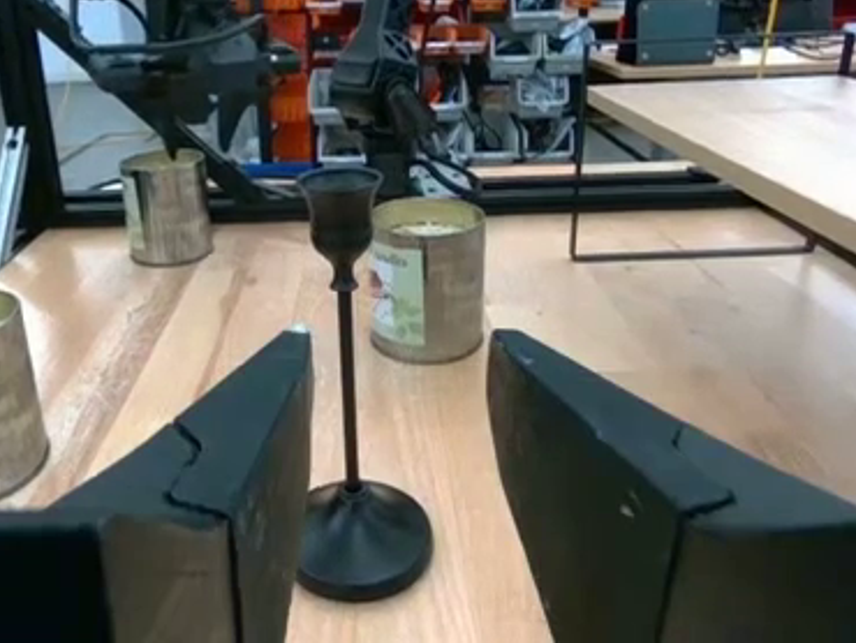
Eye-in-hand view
(1) Robot, is the black candle holder at 369,530 under 300 mm from your finger tips?
Solution: Yes
